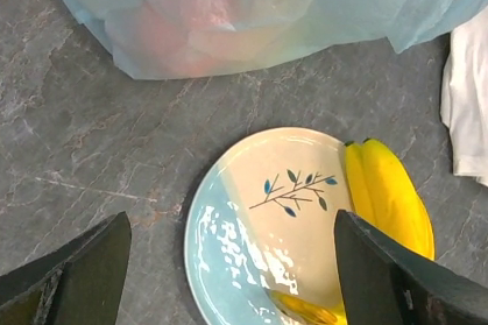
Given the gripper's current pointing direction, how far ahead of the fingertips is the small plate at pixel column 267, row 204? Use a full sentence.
Looking down the gripper's axis, the fingertips are behind the small plate by 14.6 cm.
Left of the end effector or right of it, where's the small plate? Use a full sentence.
To line up with the small plate, the gripper must shift right.
